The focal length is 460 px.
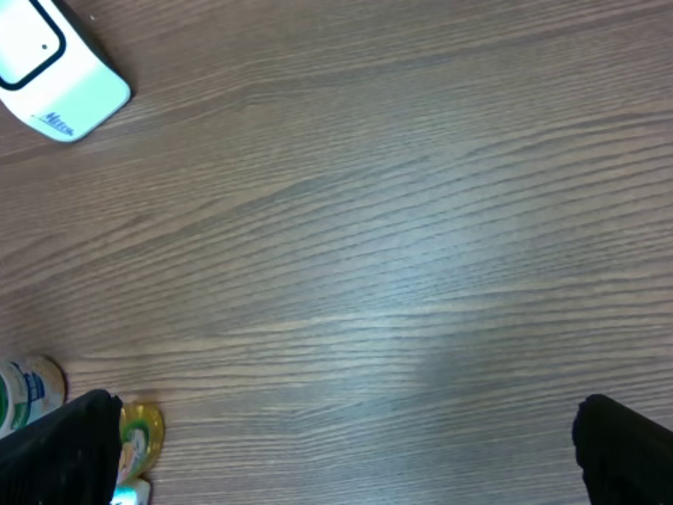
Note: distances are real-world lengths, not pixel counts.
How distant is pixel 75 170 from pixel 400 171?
31.9cm

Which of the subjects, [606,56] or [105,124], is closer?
[606,56]

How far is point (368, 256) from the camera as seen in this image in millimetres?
383

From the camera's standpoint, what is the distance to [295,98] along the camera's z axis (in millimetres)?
415

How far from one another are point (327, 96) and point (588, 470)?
1.227 feet

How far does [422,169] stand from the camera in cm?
38.2

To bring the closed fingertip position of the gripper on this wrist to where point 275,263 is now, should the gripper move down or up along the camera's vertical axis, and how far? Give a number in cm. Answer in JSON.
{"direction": "up", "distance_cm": 2.5}

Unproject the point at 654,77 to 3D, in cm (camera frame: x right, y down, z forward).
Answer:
(25.6, -14.1, 35.0)

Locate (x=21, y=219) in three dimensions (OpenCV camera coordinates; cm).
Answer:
(-31.1, -3.3, 46.3)

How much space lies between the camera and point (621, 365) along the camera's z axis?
0.330m

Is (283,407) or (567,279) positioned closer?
(567,279)

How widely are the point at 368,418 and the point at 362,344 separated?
0.059 meters

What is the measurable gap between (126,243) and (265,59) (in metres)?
0.215

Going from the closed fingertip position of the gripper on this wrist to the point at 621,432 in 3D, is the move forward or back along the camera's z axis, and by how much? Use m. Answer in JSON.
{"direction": "back", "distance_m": 0.018}

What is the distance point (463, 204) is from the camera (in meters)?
0.371

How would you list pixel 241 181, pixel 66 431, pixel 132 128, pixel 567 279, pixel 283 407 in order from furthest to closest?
pixel 132 128
pixel 241 181
pixel 283 407
pixel 567 279
pixel 66 431

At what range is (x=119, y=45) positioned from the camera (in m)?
0.463

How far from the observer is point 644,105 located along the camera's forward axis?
34.9cm

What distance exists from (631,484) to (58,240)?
0.495 metres

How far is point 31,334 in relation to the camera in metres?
0.444

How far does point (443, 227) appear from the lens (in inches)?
14.64

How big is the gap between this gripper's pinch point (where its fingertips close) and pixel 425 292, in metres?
0.282

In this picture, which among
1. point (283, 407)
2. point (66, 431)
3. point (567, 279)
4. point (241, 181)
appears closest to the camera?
point (66, 431)

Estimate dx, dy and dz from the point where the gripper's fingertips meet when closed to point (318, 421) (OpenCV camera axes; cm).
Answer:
(-1.9, 10.4, 28.0)

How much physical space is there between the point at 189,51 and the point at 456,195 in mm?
292

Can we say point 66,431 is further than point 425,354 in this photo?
No

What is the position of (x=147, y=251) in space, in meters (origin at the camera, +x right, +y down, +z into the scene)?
(-0.173, -0.001, 0.428)
